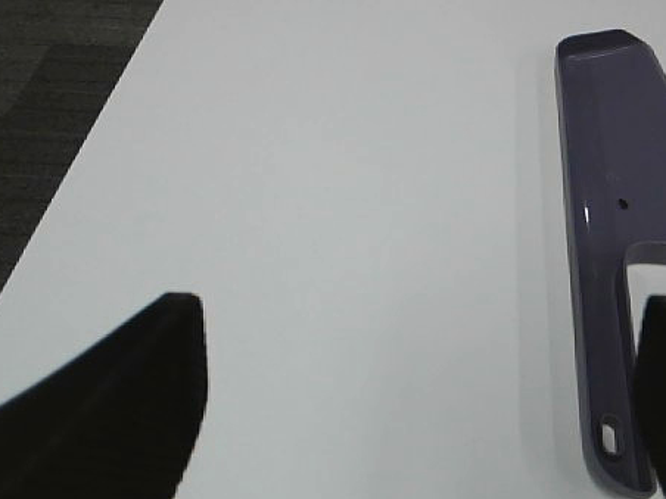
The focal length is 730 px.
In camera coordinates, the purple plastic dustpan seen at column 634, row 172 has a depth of 0.484 m.
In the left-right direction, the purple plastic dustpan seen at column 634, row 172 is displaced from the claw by 0.144 m to the right.
